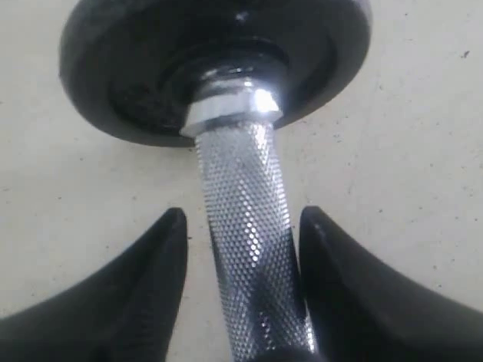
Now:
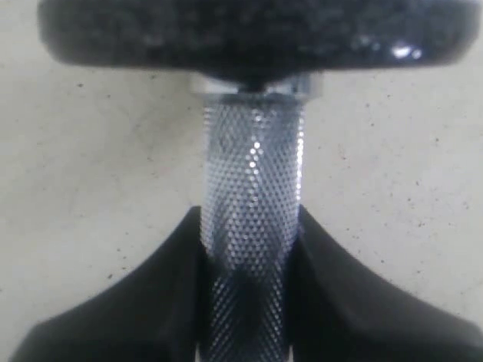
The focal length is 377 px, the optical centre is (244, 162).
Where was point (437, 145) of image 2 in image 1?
out of view
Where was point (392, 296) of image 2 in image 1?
on the gripper
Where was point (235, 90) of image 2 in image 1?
moved
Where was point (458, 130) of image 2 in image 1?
out of view
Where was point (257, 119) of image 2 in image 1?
moved
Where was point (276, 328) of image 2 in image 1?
moved
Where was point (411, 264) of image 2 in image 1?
out of view
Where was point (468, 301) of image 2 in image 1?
out of view
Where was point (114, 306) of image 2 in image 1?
on the gripper
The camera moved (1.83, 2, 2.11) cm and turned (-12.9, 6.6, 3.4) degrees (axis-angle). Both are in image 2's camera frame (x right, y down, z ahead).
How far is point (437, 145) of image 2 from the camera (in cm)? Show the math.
In image 1: out of view, so can't triangulate
Estimated depth ≈ 15.6 cm
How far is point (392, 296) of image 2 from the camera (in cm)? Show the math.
In image 1: it moves with the camera, so can't triangulate
Estimated depth ≈ 7.3 cm
